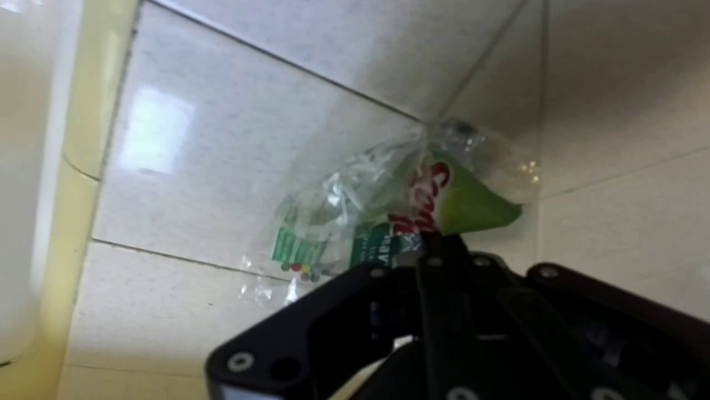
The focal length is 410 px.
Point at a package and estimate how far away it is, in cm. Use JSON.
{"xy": [442, 181], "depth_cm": 15.0}
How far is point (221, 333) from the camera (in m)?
0.233
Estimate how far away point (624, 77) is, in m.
0.160
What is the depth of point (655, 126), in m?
0.180
